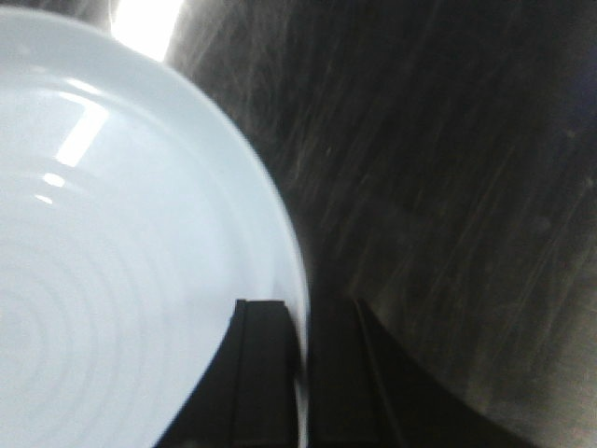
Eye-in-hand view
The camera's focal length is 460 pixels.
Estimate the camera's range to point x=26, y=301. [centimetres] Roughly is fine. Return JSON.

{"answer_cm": 14}

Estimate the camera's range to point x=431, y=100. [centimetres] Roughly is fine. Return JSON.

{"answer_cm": 18}

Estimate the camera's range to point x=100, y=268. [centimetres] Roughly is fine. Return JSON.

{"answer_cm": 14}

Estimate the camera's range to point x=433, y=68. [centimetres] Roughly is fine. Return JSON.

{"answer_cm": 18}

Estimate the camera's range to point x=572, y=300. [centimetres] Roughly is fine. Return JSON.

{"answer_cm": 17}

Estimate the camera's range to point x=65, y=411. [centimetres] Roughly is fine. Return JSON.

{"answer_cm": 13}

